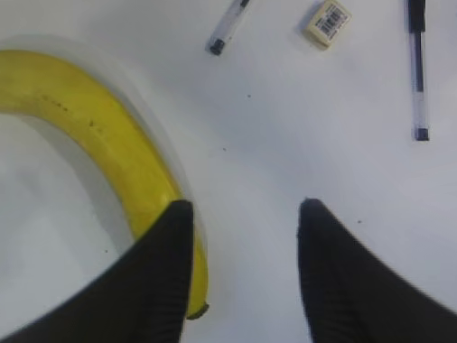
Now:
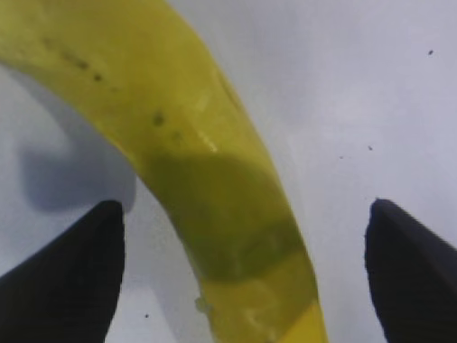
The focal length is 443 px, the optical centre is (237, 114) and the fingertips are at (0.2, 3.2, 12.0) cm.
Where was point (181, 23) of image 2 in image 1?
[101, 86]
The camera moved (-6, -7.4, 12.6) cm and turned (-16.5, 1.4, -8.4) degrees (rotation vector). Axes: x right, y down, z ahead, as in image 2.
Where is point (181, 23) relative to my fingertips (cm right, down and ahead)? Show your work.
Match in image 1: (101, 86)
Lens distortion: small
Without the rotation = (101, 86) rotated by (16.5, -1.4, 8.4) degrees = (95, -71)
Parallax in y = -71 - 23 = -94 px
Pixels from centre = -71 - 114 = -185 px
Depth = (focal length · move down - pixels from centre · move ahead) / parallax = (443 · (-7.4) - (-185) · 12.6) / (-94) = (-3278.2 - (-2331)) / (-94) = -947.2 / (-94) = 10.1 cm
Right of the camera = (x - centre x) · depth / focal length = (181 - 237) · 10.1 / 443 = -1.3 cm
Down from the camera = (y - centre y) · depth / focal length = (23 - 114) · 10.1 / 443 = -2.1 cm
Offset = (right, down, depth) - fingertips = (-1.3, -2.1, 10.1) - (0.2, 3.2, 12.0) = (-1.5, -5.3, -1.9) cm
If I closed now, would that point be between the fingertips? no
